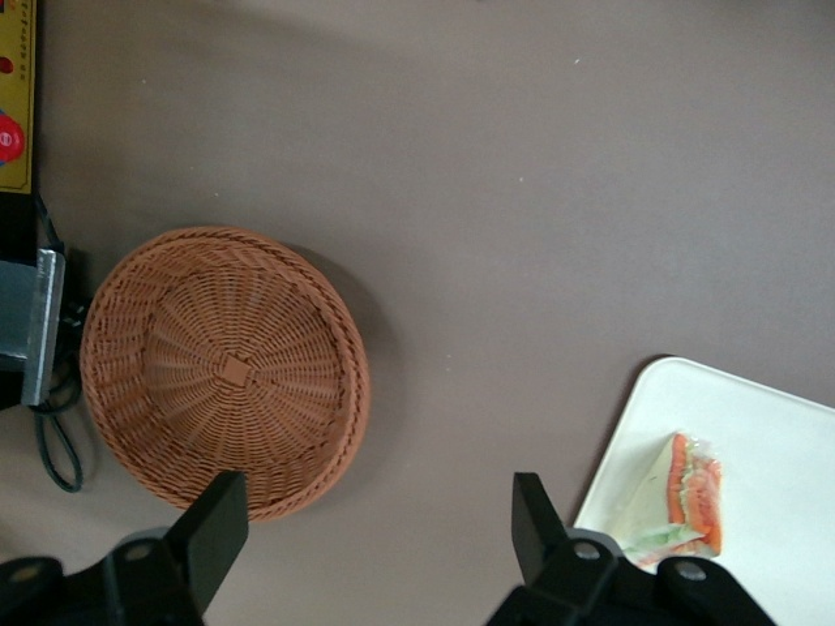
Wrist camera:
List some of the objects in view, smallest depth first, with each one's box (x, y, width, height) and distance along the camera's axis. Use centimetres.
wrapped sandwich: [608, 433, 113, 136]; 42.3 cm
white tray: [574, 357, 261, 268]; 48.7 cm
brown wicker basket: [81, 227, 288, 293]; 51.8 cm

